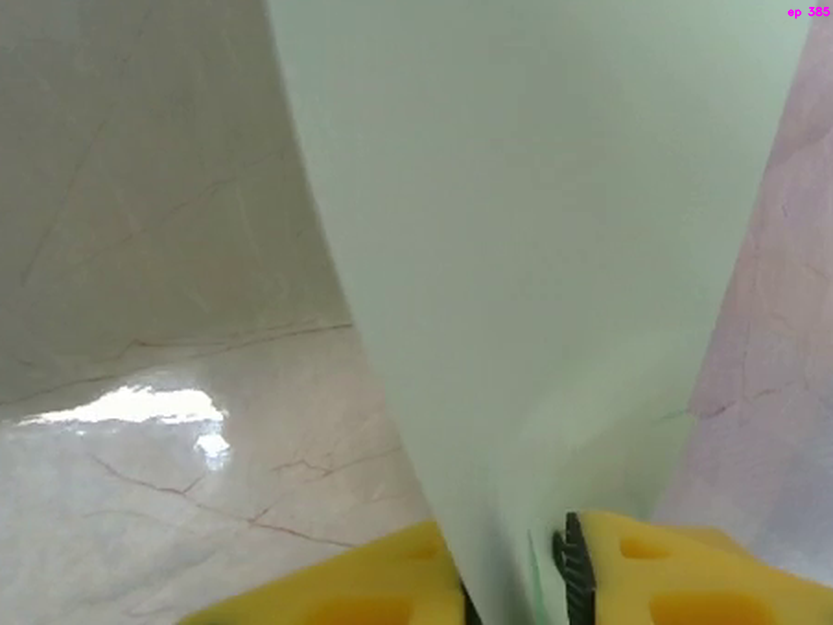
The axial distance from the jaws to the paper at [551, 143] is 54 mm.
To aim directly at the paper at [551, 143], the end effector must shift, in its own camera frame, up.
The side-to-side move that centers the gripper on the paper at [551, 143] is 4 mm right.
